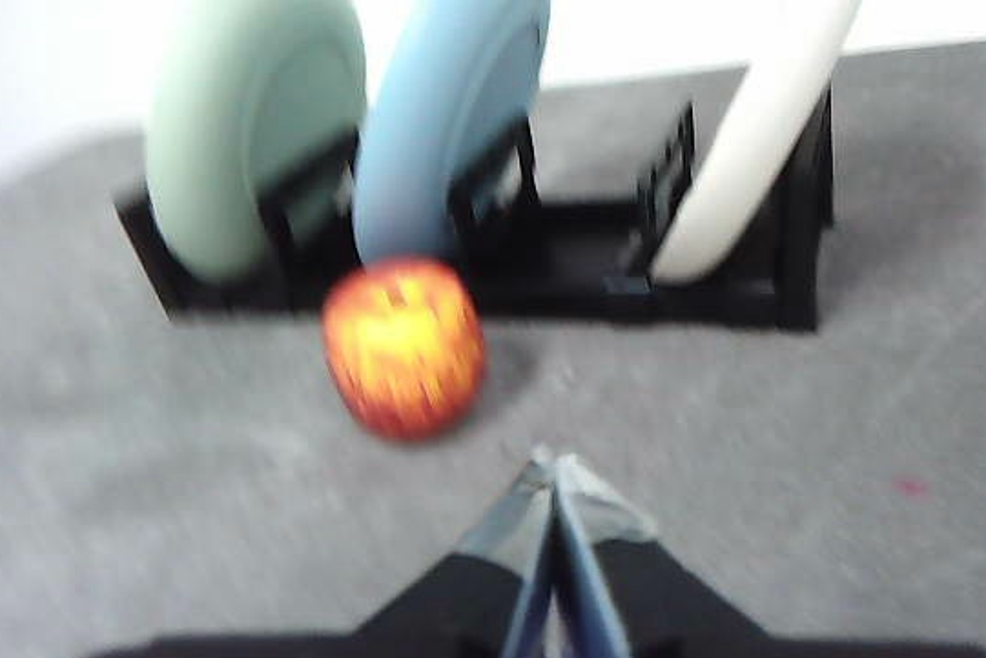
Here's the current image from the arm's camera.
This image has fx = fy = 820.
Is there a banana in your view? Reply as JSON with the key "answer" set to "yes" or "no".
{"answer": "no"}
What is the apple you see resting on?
The apple is on a grey surface.
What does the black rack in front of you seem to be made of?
Plastic
Do you need to move left to be aligned with the rack located at (578,257)?
no
how to center the jaws on the green plate located at (252,102)? left or right, up or down, how much
Answer in millimeters. Digits only. Positive means left and down.
(154, -22)
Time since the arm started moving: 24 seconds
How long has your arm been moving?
24 seconds
